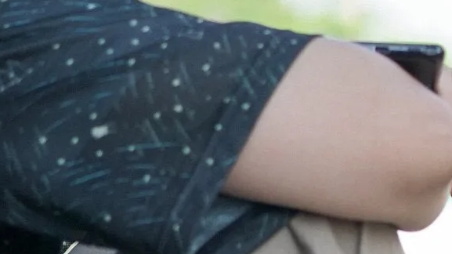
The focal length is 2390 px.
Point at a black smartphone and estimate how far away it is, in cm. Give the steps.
Position in the image: (415, 59)
Endpoints: (362, 43), (441, 69)
Size in pixels = √((441 − 362)² + (69 − 43)²) = 83 px
True size ≈ 5.8 cm
Depth = focal length × true size / size in pixels = 2390 × 5.8 / 83 = 167.0 cm
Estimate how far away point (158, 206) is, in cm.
156.8
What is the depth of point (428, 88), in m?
1.68
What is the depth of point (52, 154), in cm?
157.0
